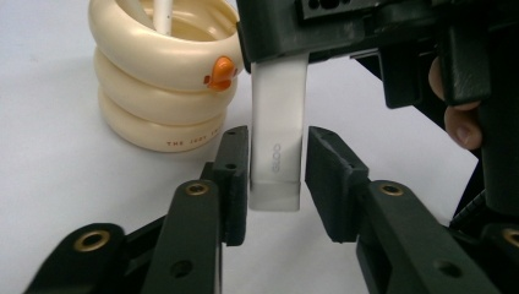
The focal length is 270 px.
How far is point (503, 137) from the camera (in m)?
0.126
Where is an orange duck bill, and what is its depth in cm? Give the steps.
Position in the image: (222, 69)
Edge pixels: (212, 89), (230, 60)
Span in pixels = √((230 − 212)² + (89 − 60)²) = 34 px
Actual span ≈ 2.1 cm
Distance = focal length × actual span ÷ span in pixels = 270 × 2.1 ÷ 34 = 16.7 cm
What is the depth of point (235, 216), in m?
0.077
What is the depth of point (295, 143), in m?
0.093
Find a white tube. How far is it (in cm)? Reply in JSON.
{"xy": [278, 147], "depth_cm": 9.4}
